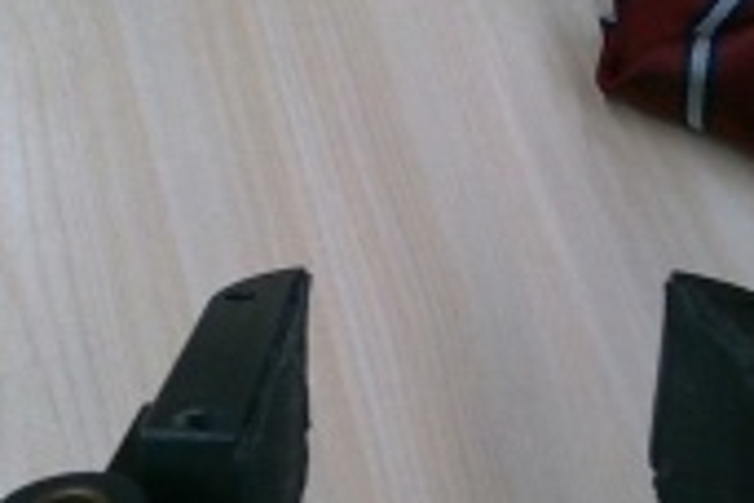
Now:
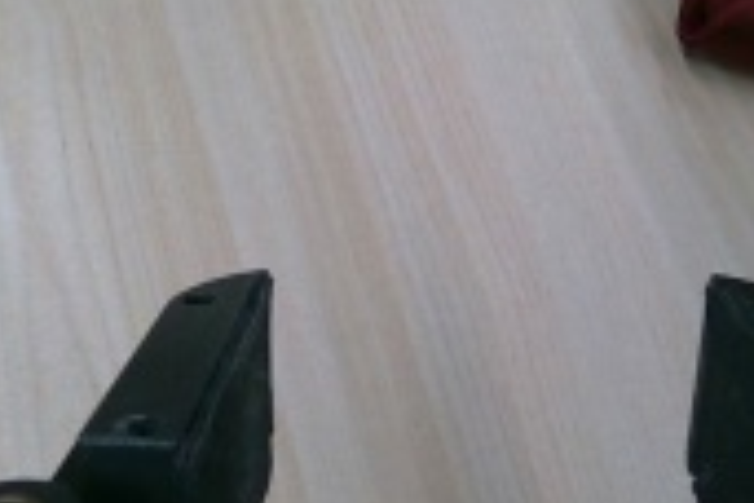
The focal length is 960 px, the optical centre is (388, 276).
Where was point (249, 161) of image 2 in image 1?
[196, 190]
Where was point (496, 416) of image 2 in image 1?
[411, 432]
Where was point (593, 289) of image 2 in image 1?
[506, 316]
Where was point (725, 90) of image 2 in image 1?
[640, 132]
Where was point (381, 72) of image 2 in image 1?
[321, 109]
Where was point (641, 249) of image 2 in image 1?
[553, 280]
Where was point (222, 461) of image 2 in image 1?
on the gripper
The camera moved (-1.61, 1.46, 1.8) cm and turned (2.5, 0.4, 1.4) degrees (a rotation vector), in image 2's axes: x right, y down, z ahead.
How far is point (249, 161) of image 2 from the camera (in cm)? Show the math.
Match in image 1: (196, 190)
Lens distortion: small
Corrected for the turn = (196, 190) rotated by (-2.5, -0.4, -1.4) degrees = (188, 237)
Shift in y = 237 - 161 = 76 px
Pixels from centre = 237 - 276 = -39 px
Depth = (focal length · move down - pixels from centre · move ahead) / shift = (960 · 1.46 - (-39) · 1.8) / 76 = (1401.6 - (-70.2)) / 76 = 1471.8 / 76 = 19.4 cm
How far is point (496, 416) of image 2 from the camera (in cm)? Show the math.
Match in image 1: (411, 432)
Lens distortion: small
Corrected for the turn = (411, 432) rotated by (-2.5, -0.4, -1.4) degrees = (409, 475)
Shift in x = 409 - 496 = -87 px
Pixels from centre = 409 - 388 = 21 px
Depth = (focal length · move right - pixels from centre · move ahead) / shift = (960 · (-1.61) - 21 · 1.8) / (-87) = (-1545.6 - 37.8) / (-87) = -1583.4 / (-87) = 18.2 cm
